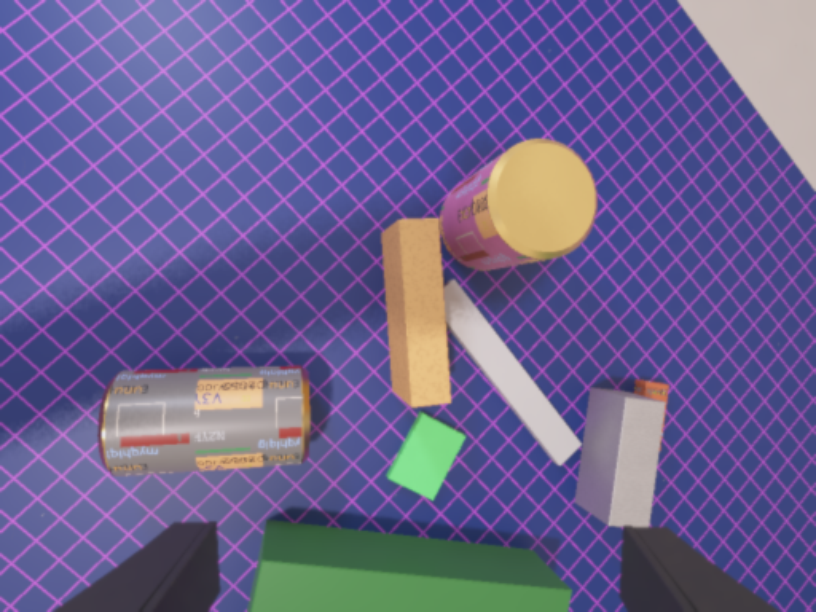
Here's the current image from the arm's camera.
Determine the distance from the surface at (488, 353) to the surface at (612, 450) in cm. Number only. 12.1
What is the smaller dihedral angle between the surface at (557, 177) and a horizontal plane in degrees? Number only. 0
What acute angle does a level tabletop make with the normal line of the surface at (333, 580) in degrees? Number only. 90
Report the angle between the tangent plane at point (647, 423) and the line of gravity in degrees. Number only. 90
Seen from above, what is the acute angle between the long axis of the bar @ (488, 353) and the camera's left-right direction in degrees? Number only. 51
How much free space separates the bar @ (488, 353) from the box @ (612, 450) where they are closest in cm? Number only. 0.7
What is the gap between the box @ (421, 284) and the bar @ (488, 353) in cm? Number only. 0.5
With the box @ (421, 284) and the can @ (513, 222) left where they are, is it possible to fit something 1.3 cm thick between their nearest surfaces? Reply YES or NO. YES
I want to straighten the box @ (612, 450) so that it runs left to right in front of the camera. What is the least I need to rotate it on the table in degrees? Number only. 81
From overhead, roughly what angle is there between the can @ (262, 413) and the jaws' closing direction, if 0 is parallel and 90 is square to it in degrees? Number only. 0
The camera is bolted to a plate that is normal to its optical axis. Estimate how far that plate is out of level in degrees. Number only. 13
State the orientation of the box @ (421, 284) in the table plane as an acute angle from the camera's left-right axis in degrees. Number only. 86
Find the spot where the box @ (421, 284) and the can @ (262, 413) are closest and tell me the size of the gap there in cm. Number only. 6.4
